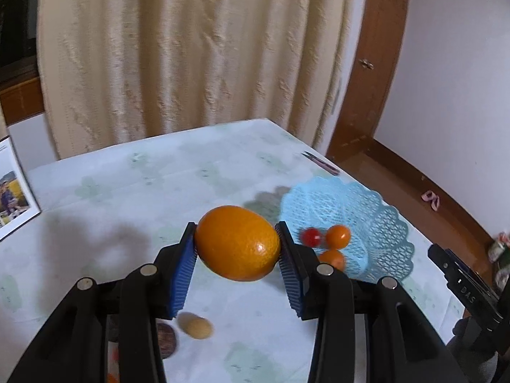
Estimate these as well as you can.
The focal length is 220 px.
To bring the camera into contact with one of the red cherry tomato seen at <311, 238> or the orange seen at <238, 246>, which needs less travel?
The orange
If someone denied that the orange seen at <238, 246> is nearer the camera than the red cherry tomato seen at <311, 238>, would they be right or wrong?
Wrong
